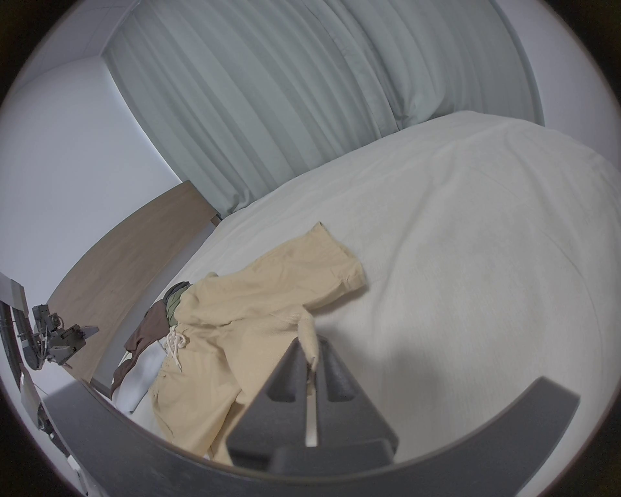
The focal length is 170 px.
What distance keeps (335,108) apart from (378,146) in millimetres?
404

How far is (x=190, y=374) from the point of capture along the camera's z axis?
216 mm

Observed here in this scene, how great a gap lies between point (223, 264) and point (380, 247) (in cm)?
48.2

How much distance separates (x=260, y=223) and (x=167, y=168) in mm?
1236

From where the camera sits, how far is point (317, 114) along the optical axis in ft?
2.688

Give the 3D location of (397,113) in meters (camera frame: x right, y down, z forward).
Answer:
(0.511, -0.792, 0.746)

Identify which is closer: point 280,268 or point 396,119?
point 280,268

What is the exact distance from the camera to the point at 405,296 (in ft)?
0.486

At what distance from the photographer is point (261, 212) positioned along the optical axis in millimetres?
792

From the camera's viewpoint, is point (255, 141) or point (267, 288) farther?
point (255, 141)

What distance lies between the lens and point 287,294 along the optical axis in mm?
171

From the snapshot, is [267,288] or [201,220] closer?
[267,288]

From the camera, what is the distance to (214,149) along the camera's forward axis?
1029 mm

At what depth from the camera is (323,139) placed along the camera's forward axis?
0.923m

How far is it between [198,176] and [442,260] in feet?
4.960

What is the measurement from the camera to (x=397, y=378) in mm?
102

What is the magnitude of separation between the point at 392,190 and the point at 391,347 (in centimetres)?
30.0

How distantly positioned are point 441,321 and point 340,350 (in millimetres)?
96

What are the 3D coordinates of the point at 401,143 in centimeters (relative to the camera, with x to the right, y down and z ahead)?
(36.5, -42.1, 55.2)

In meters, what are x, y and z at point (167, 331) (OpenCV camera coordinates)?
(-0.406, 0.235, 0.355)

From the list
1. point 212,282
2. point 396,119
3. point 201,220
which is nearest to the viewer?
point 212,282

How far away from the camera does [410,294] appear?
0.147 m

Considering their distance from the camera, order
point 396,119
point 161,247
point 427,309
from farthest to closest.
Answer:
point 161,247, point 396,119, point 427,309
